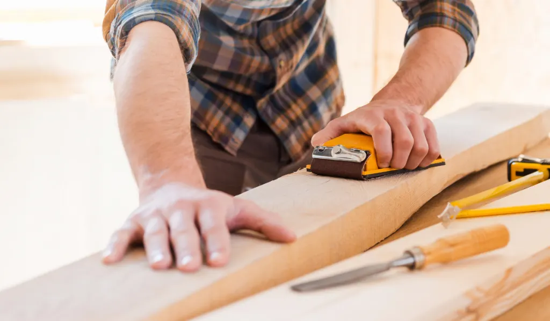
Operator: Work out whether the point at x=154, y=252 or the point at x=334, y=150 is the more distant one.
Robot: point at x=334, y=150
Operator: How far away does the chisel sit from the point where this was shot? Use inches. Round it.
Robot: 34
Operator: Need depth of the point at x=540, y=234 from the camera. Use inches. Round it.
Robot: 37
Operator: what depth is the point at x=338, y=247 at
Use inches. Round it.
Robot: 38
